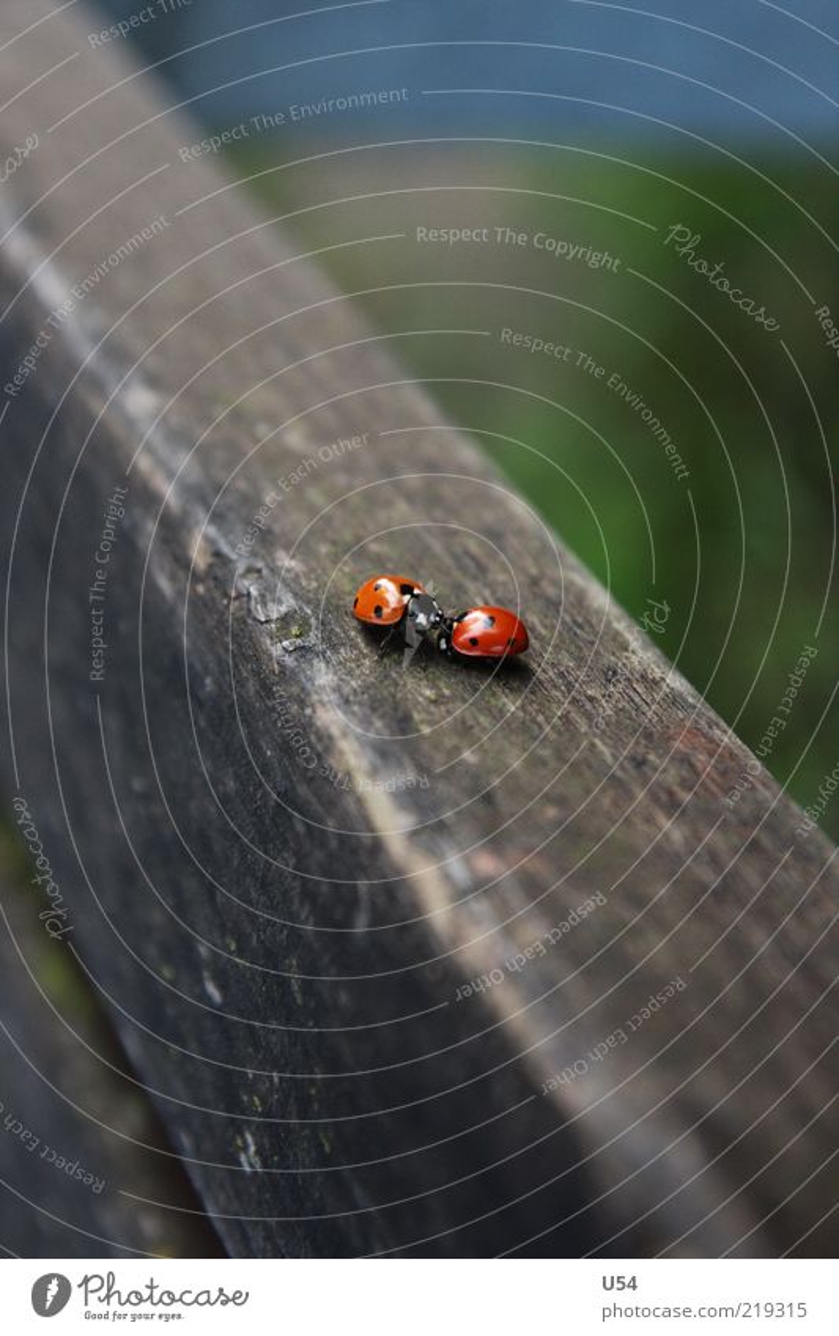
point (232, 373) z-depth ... 15.0 centimetres
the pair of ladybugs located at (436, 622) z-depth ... 13.4 centimetres
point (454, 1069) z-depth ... 11.6 centimetres
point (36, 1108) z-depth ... 14.8 centimetres
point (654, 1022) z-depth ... 11.6 centimetres
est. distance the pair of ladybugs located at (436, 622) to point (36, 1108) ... 5.3 centimetres
